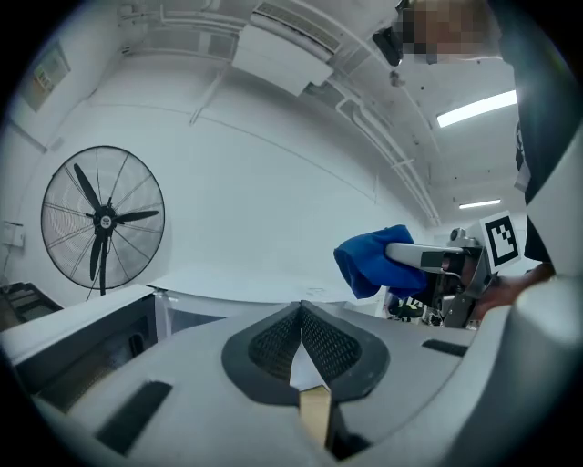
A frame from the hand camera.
Can you tell me which is farther away, point 212,223 or point 257,122?
Between point 212,223 and point 257,122, the more distant from the lens is point 257,122.

Which sits in front relative to the camera, point 282,265 or point 373,202?
Depth-wise, of point 282,265 and point 373,202, the nearer is point 282,265.

What's the camera's distance to point 414,172? Report lengths in feet. Roughly is fine.
In camera coordinates, point 414,172 has a depth of 6 ft.

Compare point 377,124 with point 387,309: which one is closer to the camera?
Looking at point 377,124 and point 387,309, the camera sits closer to point 377,124.

